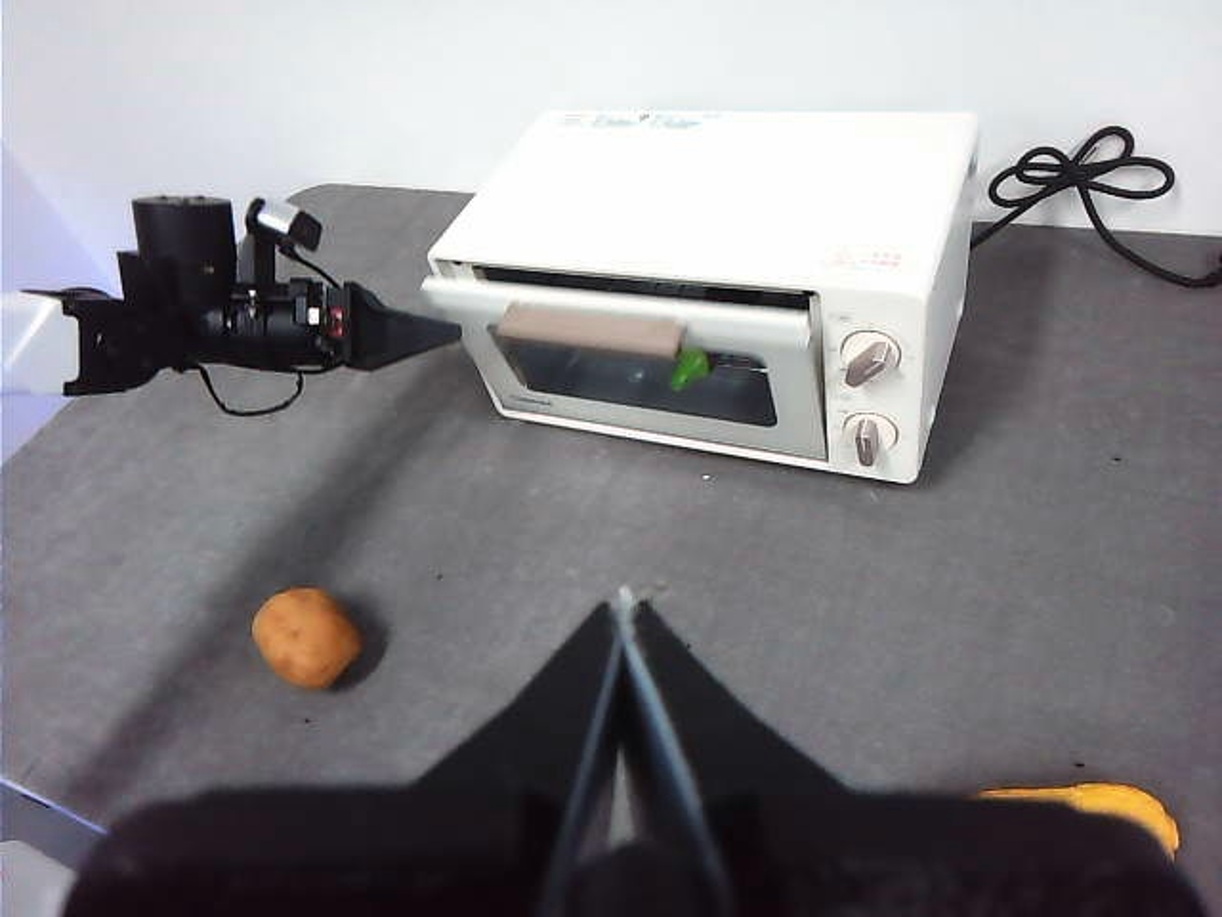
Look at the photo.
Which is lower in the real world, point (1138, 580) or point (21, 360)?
Point (1138, 580).

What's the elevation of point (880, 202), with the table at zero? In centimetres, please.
Roughly 20.2 centimetres.

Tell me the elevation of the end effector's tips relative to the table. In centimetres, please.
Roughly 42.8 centimetres.

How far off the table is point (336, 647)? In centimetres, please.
Roughly 3.7 centimetres.

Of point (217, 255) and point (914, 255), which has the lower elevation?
Point (914, 255).

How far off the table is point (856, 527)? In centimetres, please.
Roughly 0.0 centimetres.

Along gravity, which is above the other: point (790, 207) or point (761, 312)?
Point (790, 207).

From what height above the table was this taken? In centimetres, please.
Roughly 54.3 centimetres.

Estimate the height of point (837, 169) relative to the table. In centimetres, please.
Roughly 20.1 centimetres.

